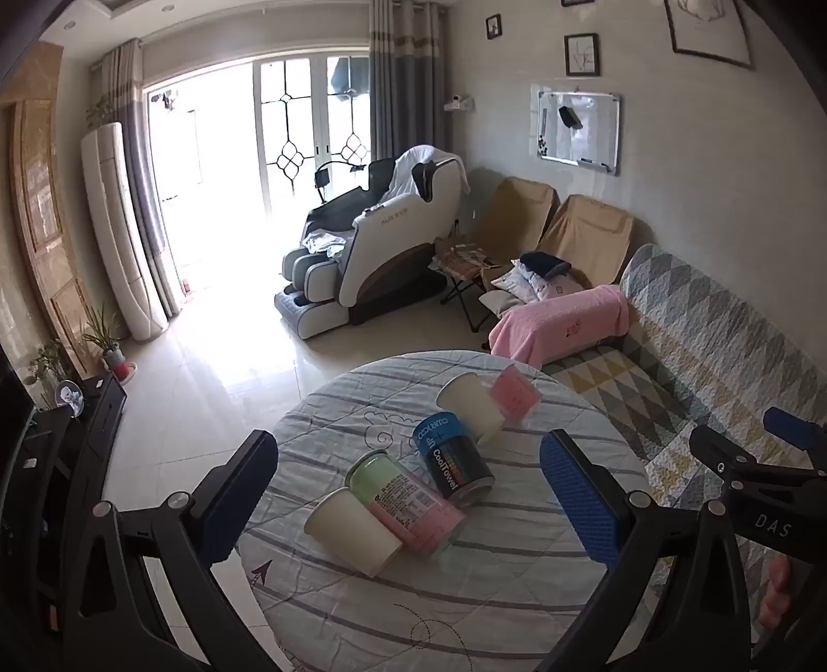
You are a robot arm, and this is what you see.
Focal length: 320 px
Of left or right, which half of the picture contains the pink towel at pixel [538, 332]?
Answer:
Right.
If the ratio of the length of the white paper cup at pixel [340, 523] to the length of the pink towel at pixel [538, 332] were reported as greater than 1, would that be an error?
Answer:
Yes.
If the pink towel at pixel [538, 332] were tagged 'small' and the white paper cup tagged 'large', would the tags be wrong?
Answer:
Yes.
Which way should a virtual pan shift the view, left or right, so that the pink towel at pixel [538, 332] drifts toward the centre?
Answer:
Right.
